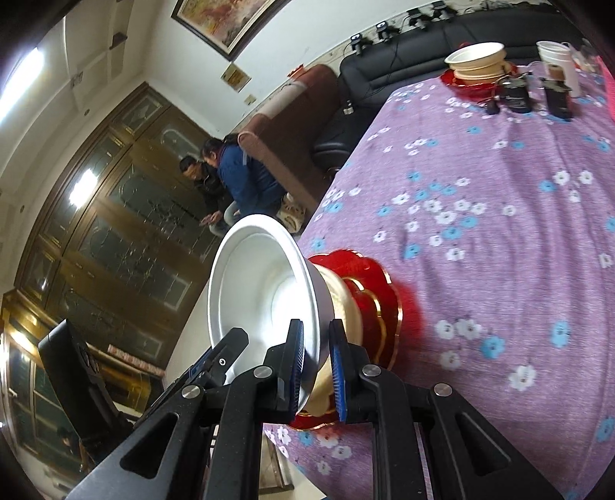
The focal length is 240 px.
which farther point (420, 210) or point (351, 100): point (351, 100)
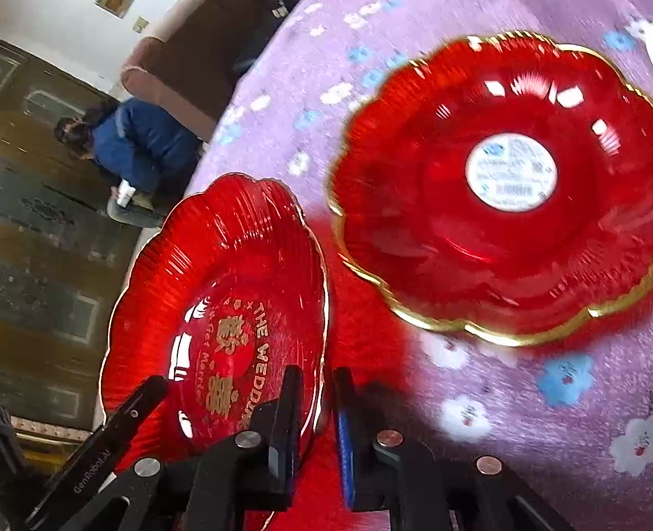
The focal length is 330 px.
which farther point (224, 92) or point (144, 35): point (224, 92)
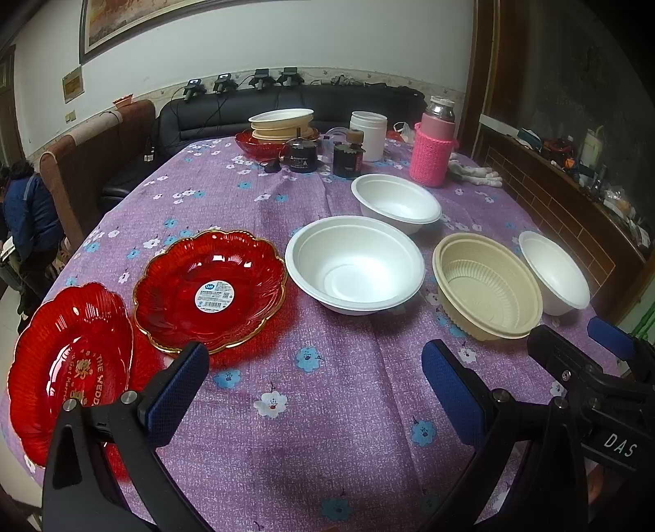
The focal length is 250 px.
which farther point (410, 463) or point (445, 123): point (445, 123)
